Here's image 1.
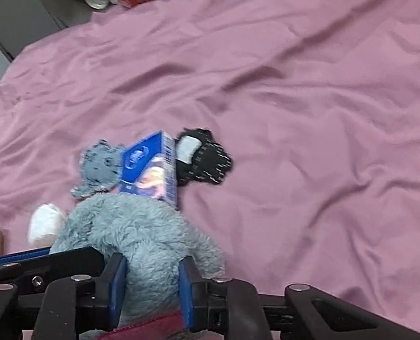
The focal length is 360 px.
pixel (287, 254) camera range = 23.7 centimeters
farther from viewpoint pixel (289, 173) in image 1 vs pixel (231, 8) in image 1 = Pixel (231, 8) in image 1
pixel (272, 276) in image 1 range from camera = 23.2 centimeters
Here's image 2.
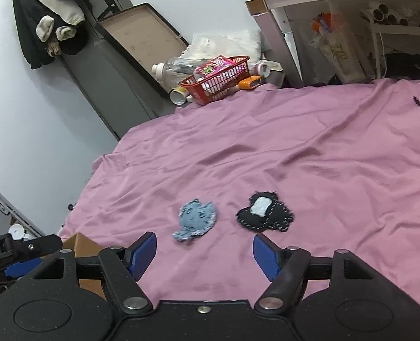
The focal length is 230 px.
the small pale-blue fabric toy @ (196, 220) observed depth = 30.2 centimeters
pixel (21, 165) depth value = 103.4 centimeters
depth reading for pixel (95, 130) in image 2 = 151.1 centimeters
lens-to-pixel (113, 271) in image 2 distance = 7.0 centimeters
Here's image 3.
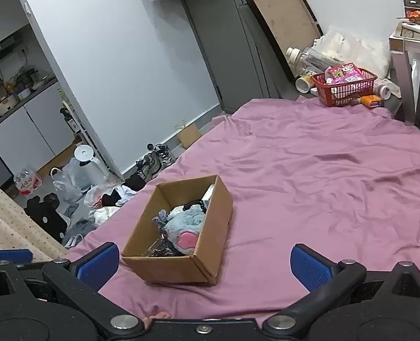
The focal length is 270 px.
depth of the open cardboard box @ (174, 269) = 40.8 centimeters
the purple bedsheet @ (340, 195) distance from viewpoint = 46.1 centimeters
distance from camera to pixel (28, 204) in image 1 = 37.2 centimeters
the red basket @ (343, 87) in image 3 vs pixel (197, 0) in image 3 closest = The red basket @ (343, 87) in image 3
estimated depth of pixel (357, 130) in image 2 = 30.3 centimeters
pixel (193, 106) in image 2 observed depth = 68.6 centimeters
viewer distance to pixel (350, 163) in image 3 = 52.0 centimeters
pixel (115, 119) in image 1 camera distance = 39.6 centimeters
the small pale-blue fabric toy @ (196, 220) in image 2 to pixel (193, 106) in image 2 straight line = 46.6 centimeters
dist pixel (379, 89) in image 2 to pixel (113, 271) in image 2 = 48.1 centimeters
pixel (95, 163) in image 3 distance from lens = 150.0 centimeters
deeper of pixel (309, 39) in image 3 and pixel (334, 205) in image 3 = Pixel (309, 39) in image 3
